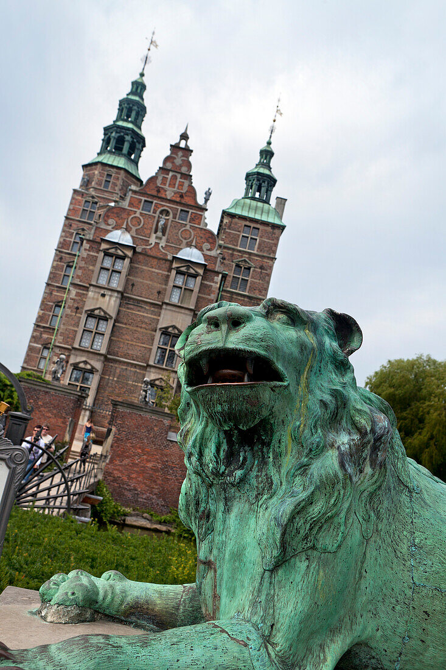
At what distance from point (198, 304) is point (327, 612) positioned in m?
26.2

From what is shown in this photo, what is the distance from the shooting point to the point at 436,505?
78.8 inches

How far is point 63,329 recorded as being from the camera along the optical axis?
27.2 meters

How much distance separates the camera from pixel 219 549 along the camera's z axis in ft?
5.84

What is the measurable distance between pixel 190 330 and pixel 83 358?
24874mm

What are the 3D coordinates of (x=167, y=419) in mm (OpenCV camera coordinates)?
(-1749, 2662, 17031)

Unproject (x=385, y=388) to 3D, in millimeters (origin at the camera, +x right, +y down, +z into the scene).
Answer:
(7429, 2462, 24656)

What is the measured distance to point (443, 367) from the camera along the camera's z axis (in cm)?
2627

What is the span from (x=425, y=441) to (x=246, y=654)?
812 inches

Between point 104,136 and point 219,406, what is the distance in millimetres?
44128

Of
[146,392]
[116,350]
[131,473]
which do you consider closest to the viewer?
[131,473]

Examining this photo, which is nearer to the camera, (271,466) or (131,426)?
(271,466)

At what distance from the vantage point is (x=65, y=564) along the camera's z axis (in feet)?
21.7

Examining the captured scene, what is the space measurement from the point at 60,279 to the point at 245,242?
1290 cm

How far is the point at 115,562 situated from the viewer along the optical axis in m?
7.59

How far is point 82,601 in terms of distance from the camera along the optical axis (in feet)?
6.57

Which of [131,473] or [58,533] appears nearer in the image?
[58,533]

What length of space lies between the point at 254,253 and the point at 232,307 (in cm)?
3070

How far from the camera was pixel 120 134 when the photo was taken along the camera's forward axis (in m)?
40.9

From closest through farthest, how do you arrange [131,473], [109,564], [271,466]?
1. [271,466]
2. [109,564]
3. [131,473]

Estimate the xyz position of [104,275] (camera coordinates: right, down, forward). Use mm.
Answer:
(-5931, -3012, 27094)

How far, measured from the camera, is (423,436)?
2055 cm

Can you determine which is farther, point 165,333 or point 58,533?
point 165,333
